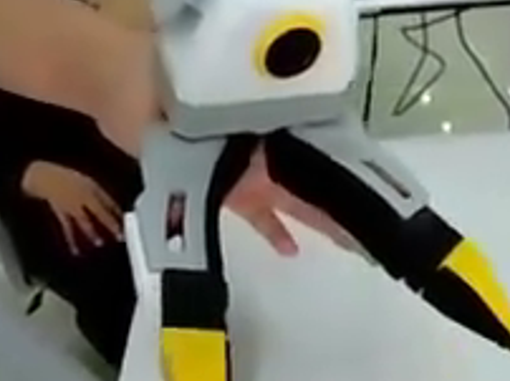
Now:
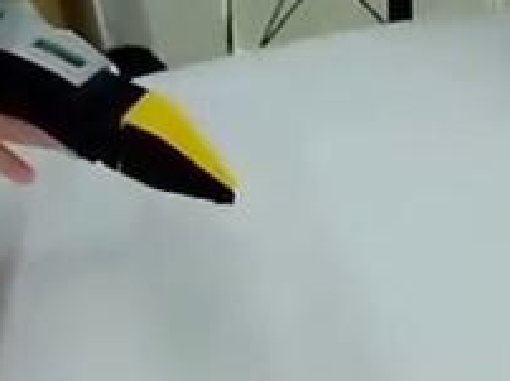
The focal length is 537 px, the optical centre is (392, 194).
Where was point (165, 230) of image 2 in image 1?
[377, 290]
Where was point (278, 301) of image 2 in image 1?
[478, 357]
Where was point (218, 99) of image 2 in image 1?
hidden
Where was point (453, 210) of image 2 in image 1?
out of view
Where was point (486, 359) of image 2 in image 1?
out of view
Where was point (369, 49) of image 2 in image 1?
out of view
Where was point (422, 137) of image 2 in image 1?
out of view
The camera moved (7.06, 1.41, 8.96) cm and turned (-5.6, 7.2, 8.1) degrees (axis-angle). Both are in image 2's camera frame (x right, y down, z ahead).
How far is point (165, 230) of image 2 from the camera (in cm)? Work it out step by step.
Same point in image 1: (377, 290)
Lens distortion: too large to triangulate
Depth ≈ 26.0 cm
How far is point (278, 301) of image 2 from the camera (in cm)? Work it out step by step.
Same point in image 1: (478, 357)
Lens distortion: too large to triangulate
Depth ≈ 22.3 cm
